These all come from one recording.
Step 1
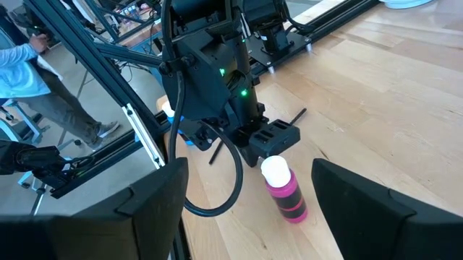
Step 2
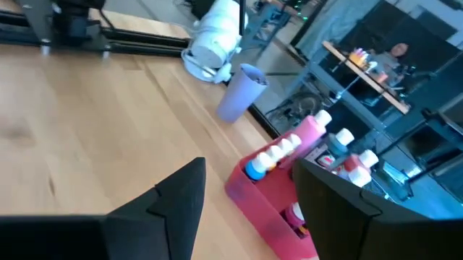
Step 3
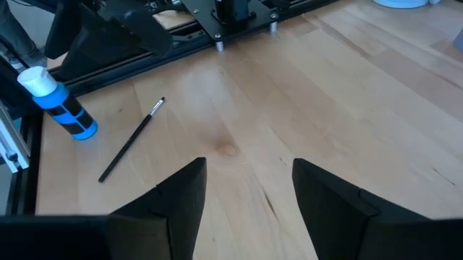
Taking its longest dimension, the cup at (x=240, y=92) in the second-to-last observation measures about 146 mm.
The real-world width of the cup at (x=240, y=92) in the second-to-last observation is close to 67 mm.
